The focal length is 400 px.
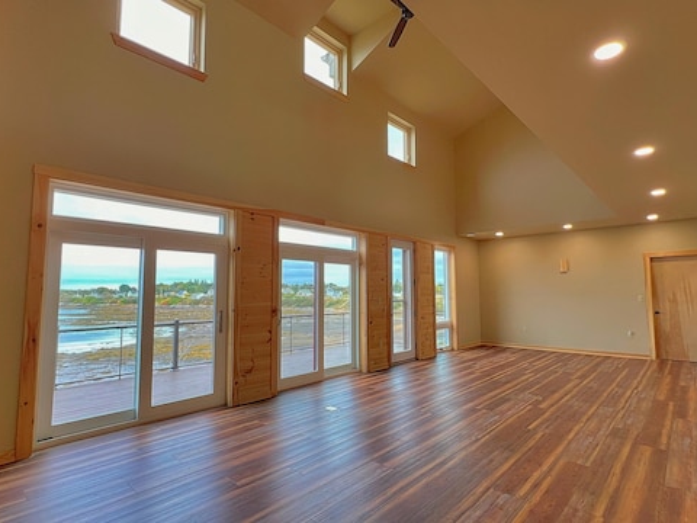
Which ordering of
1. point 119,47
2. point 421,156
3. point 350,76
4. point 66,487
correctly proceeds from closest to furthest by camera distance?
point 66,487, point 119,47, point 350,76, point 421,156

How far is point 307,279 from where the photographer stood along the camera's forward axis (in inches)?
216

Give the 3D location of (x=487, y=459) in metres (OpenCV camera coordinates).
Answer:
(1.03, 1.46, 2.90)

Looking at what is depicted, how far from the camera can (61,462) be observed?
10.3 ft

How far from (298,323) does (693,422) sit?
4.33 meters

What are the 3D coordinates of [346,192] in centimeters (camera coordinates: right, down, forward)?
(-1, -101, 591)

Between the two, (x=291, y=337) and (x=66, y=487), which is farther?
(x=291, y=337)

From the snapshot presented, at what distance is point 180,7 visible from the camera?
4.37m

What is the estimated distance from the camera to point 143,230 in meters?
4.00

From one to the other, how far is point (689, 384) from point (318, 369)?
4877 millimetres

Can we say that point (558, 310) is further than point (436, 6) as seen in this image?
Yes

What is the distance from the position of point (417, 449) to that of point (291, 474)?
39.0 inches

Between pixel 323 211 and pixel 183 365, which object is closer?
pixel 183 365

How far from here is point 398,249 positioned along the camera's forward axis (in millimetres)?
7043

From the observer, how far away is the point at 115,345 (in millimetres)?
3840

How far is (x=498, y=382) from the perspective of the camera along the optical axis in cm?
520

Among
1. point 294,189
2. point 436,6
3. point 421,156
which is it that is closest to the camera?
point 436,6

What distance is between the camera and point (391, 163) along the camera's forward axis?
676 centimetres

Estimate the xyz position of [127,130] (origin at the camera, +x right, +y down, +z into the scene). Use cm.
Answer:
(-200, -119, 382)

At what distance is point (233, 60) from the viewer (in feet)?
15.1

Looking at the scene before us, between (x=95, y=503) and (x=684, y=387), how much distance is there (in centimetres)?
622

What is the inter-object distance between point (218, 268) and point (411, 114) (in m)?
4.72

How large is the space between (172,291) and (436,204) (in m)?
5.23
